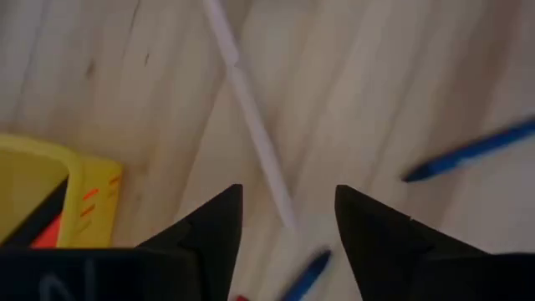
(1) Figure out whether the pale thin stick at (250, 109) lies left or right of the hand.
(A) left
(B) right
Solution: (A) left
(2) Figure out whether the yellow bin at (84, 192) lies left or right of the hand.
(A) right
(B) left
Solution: (B) left
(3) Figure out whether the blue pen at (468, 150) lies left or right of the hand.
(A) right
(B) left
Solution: (A) right
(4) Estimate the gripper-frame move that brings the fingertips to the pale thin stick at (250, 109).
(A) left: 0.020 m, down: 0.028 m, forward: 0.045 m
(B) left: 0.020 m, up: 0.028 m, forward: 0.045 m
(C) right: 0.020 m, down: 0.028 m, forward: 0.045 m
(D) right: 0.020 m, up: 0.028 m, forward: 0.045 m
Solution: (B) left: 0.020 m, up: 0.028 m, forward: 0.045 m
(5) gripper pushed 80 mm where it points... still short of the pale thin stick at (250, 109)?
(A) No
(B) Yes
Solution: (A) No
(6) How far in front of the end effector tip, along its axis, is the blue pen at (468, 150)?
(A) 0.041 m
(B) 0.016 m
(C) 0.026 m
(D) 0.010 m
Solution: (A) 0.041 m
